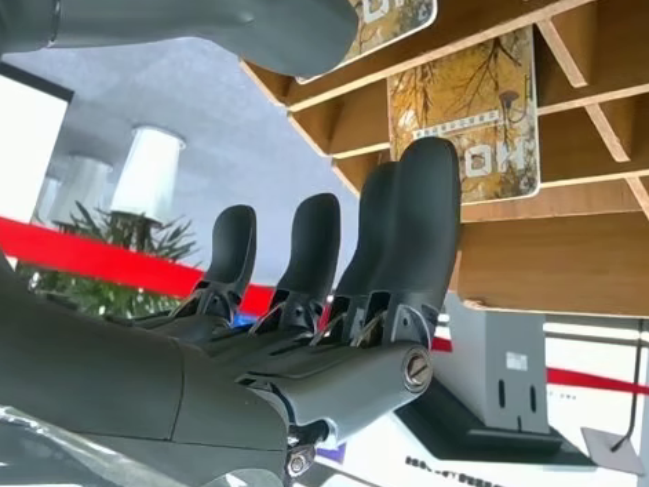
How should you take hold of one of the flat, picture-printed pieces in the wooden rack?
Pinch it gently by its edges and ease it out without bending it or scraping the wood.
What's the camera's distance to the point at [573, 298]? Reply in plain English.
The range from the camera to the point at [573, 298] is 200 mm.
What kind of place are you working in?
You are indoors in a room with a grey floor, potted plants and a red band running across the background.
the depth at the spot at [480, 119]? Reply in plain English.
Relative to the camera, the spot at [480, 119] sits at a depth of 160 mm.
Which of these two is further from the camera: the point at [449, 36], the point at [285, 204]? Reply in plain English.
Of the point at [449, 36] and the point at [285, 204], the one with the larger depth is the point at [285, 204].
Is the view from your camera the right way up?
No, it looks upside down.
